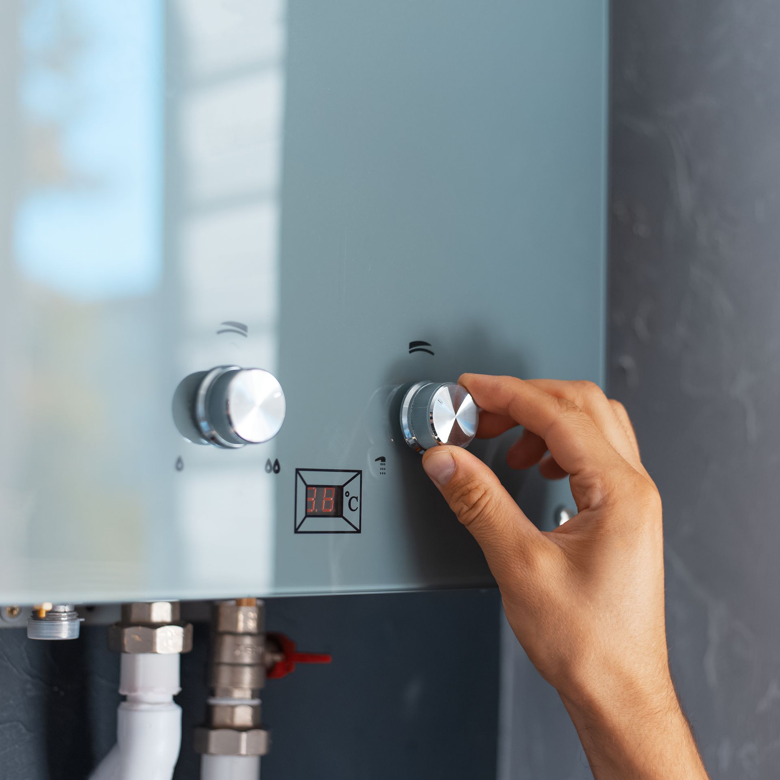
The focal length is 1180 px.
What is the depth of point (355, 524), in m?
0.55
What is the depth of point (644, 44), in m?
0.80
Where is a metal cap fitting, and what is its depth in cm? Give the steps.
Location: (54, 622)
Opposite edges: (27, 625), (80, 619)
Size in pixels = √((80 - 27)² + (625 - 619)²) = 53 px
Actual size ≈ 2.6 cm
Distance from the camera = focal length × actual size / size in pixels = 1180 × 2.6 / 53 = 57.9 cm
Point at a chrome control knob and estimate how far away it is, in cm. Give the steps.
Location: (239, 406)
Opposite edges: (195, 409), (284, 403)
Size in pixels = √((284 - 195)² + (409 - 403)²) = 89 px
Actual size ≈ 3.8 cm
Distance from the camera = focal length × actual size / size in pixels = 1180 × 3.8 / 89 = 50.4 cm
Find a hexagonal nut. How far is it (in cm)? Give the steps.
Location: (150, 639)
Opposite edges: (108, 639), (192, 639)
Size in pixels = 192 - 108 = 84 px
Actual size ≈ 4.2 cm
Distance from the camera = focal length × actual size / size in pixels = 1180 × 4.2 / 84 = 59.0 cm
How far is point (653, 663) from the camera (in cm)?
57.7
